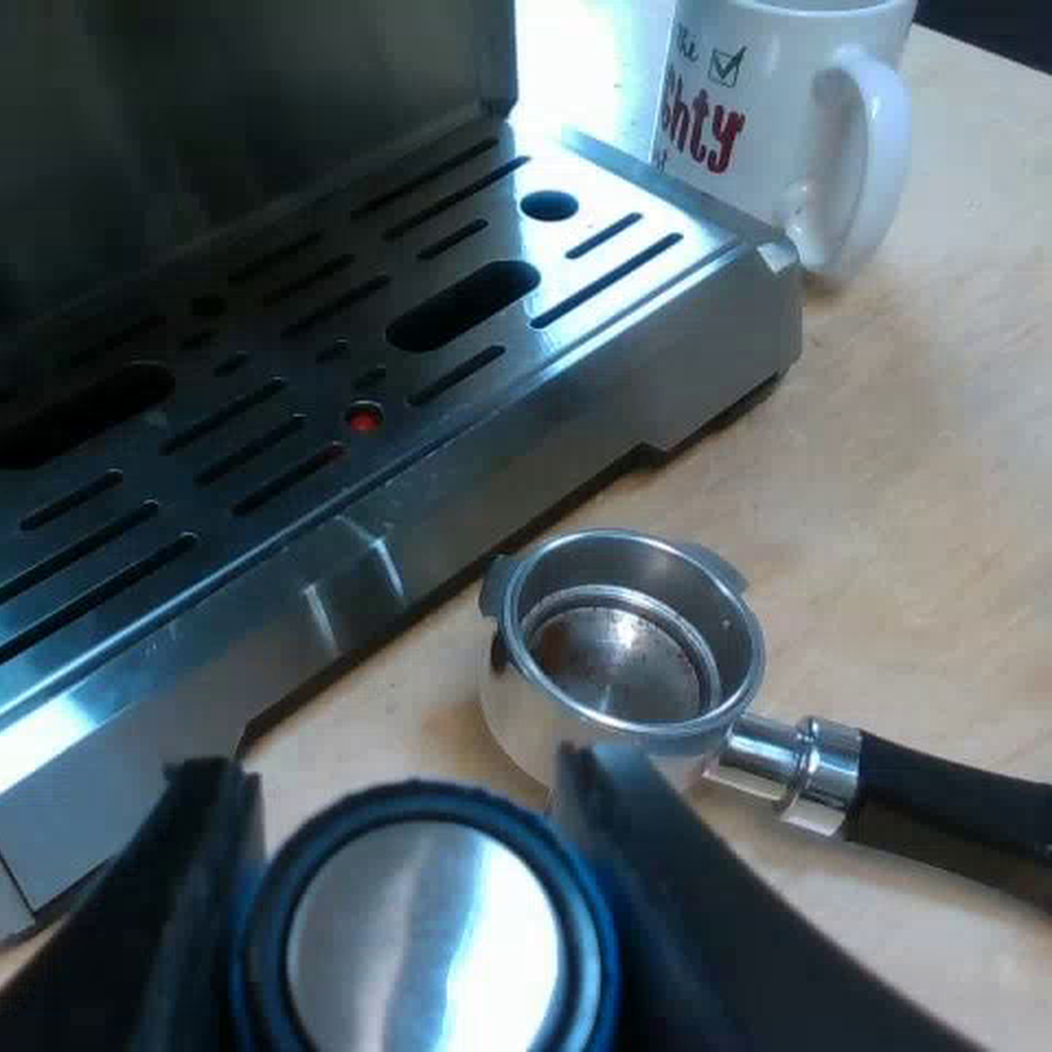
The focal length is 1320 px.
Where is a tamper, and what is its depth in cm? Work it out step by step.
Location: (417, 943)
Edge pixels: (246, 916), (610, 916)
Apparent size = 610 - 246 = 364 px
Real size ~ 2.5 cm
Depth = focal length * real size / apparent size = 1320 * 2.5 / 364 = 9.1 cm
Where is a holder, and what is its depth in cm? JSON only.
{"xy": [625, 669], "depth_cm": 31.5}
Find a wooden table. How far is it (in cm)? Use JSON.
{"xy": [921, 439], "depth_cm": 43.3}
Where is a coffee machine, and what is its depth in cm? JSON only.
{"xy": [88, 176], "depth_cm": 37.1}
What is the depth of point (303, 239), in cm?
41.5
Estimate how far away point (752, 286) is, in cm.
40.6
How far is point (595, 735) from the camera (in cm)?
27.9
